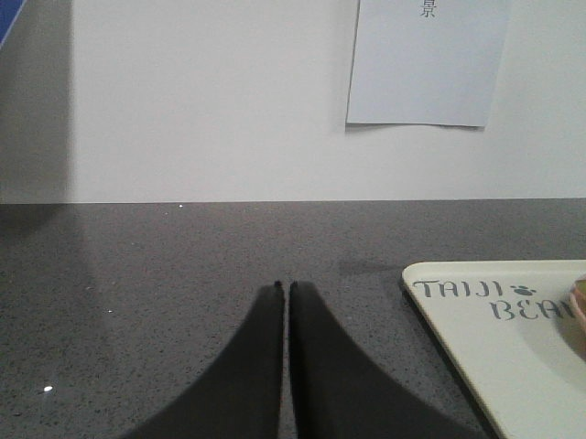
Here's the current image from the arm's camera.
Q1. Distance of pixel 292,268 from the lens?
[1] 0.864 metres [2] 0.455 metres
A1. [2] 0.455 metres

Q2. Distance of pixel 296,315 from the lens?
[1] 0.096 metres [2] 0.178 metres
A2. [1] 0.096 metres

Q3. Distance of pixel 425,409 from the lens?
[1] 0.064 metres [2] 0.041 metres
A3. [1] 0.064 metres

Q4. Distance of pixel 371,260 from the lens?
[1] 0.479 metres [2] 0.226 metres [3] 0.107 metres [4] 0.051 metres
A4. [1] 0.479 metres

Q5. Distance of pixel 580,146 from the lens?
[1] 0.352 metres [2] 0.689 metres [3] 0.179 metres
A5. [2] 0.689 metres

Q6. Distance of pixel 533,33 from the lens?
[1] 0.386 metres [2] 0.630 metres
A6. [2] 0.630 metres

